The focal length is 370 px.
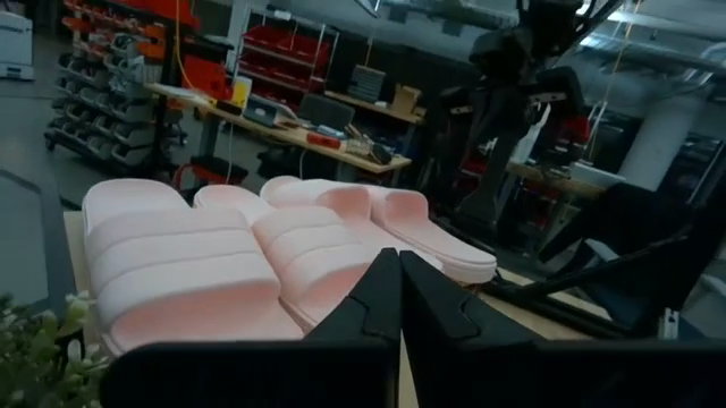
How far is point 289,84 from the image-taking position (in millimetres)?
4644

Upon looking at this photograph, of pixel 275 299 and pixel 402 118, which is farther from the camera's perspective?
pixel 402 118

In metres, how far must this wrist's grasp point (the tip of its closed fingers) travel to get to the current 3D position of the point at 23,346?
0.139

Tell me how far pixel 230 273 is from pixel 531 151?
97.63 inches

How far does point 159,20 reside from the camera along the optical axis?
2.564 meters

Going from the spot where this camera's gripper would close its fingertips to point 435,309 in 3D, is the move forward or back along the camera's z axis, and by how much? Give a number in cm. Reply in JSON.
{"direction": "back", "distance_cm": 4.1}

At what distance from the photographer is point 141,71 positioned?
2528mm

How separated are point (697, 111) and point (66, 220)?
203.68 inches

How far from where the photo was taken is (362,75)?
4436mm

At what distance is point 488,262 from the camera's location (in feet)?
1.310

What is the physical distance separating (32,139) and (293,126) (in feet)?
7.800

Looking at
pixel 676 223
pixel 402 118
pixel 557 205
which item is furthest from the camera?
pixel 402 118

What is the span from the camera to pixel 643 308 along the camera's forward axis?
0.675 metres

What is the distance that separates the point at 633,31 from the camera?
370.3 cm

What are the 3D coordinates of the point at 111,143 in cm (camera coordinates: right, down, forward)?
(-193.7, -48.8, 277.6)

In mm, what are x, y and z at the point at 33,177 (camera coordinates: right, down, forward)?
(-2269, -204, 2482)

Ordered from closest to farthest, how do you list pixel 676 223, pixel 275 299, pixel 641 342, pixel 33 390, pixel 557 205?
pixel 641 342 < pixel 33 390 < pixel 275 299 < pixel 676 223 < pixel 557 205

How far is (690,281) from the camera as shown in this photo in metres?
0.638

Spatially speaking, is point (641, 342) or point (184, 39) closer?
point (641, 342)

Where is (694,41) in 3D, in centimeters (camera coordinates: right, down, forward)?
(326.1, -164.4, 360.4)

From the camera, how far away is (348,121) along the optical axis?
108.26 inches

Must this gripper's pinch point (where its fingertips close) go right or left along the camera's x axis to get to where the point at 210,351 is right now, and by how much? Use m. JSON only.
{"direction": "left", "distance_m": 0.025}

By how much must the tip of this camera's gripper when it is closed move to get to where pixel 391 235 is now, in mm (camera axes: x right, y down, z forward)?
(19, 12, 296)

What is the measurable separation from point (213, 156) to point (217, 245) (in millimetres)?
2910

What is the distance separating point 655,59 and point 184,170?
4682mm

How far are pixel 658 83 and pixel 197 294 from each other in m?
4.970

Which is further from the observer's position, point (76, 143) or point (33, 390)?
point (76, 143)
